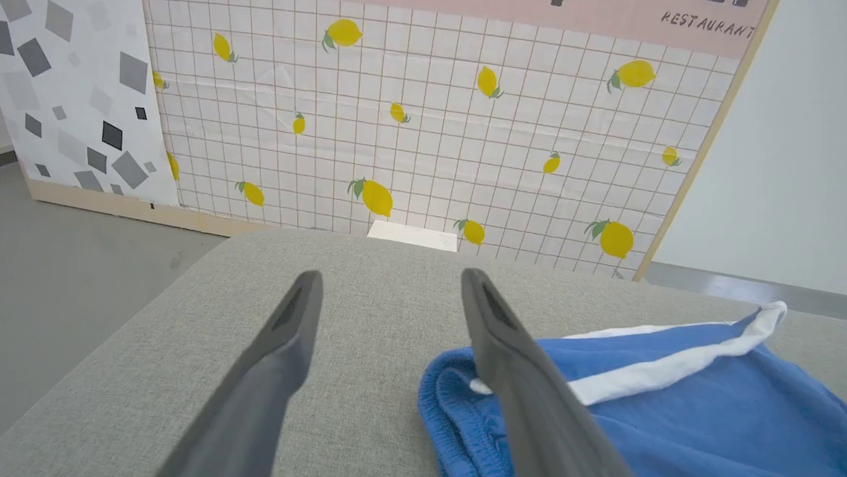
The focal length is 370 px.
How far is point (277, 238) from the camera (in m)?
0.440
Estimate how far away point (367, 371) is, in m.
0.258
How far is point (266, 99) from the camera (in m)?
0.851
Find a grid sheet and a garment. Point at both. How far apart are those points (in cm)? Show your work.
Grid sheet: at (456, 150), depth ~ 83.0 cm
Garment: at (728, 428), depth ~ 22.2 cm
Offset in the image plane ~ 35.1 cm
Depth offset = 83.0 - 22.2 = 60.8 cm
Straight-line distance = sqrt(offset in the image plane**2 + depth offset**2) = sqrt(35.1**2 + 60.8**2) = 70.2 cm
